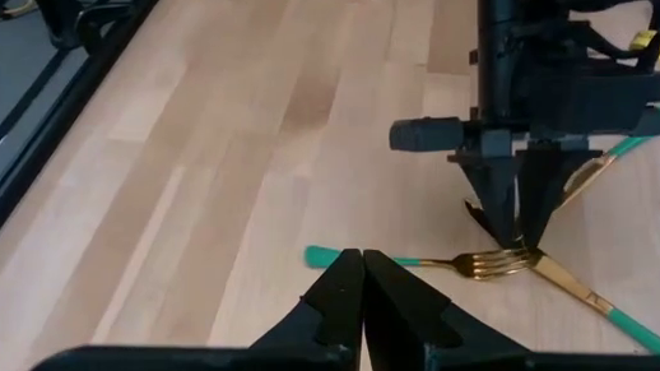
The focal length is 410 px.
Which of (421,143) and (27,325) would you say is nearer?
(421,143)

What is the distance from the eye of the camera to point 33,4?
2.31 m

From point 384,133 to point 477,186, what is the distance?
13.1 centimetres

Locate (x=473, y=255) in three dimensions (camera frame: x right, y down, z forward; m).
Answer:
(0.115, 0.057, 0.336)

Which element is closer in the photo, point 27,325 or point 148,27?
point 27,325

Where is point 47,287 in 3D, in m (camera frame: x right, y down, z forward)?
(-0.246, 0.089, 0.342)

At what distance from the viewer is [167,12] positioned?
0.57m

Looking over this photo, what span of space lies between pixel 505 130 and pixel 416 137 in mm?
62

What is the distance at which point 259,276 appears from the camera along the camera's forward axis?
1.109 ft

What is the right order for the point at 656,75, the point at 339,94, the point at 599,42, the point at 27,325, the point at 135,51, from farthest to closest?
the point at 135,51 > the point at 339,94 > the point at 27,325 > the point at 599,42 > the point at 656,75

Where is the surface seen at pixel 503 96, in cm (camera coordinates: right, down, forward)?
(11.4, -5.8, 27.8)

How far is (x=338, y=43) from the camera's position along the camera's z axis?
0.50m

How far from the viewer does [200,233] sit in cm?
36.4

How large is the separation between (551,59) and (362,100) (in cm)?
21.4

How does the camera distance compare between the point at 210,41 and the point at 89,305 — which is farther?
the point at 210,41

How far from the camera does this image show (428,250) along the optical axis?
343 millimetres

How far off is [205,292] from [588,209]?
1.076ft

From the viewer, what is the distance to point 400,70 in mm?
470

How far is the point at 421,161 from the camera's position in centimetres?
39.5

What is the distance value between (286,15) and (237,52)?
0.09 m

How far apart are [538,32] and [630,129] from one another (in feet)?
0.26

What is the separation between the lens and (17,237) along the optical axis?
1.222ft

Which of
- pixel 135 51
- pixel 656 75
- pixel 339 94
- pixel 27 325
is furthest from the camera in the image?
pixel 135 51
